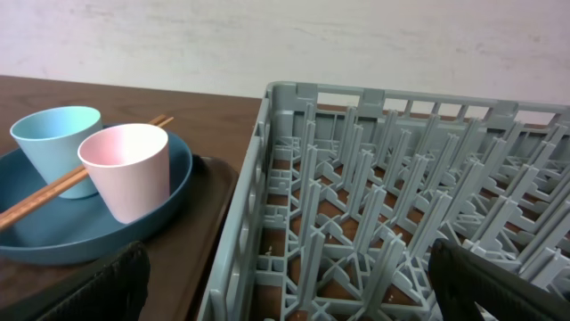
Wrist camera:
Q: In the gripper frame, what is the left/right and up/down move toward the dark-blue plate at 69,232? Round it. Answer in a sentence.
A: The gripper should go 0.21 metres left and 0.11 metres down.
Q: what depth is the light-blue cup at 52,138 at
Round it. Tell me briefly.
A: Depth: 0.26 metres.
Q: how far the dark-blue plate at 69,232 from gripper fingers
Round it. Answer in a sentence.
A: Distance is 0.28 metres.
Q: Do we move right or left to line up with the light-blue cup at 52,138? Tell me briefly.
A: Left for the light-blue cup at 52,138.
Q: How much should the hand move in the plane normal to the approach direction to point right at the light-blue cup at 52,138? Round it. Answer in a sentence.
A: The sideways and vertical offset from the gripper's axis to the light-blue cup at 52,138 is 0.21 metres left and 0.02 metres down.
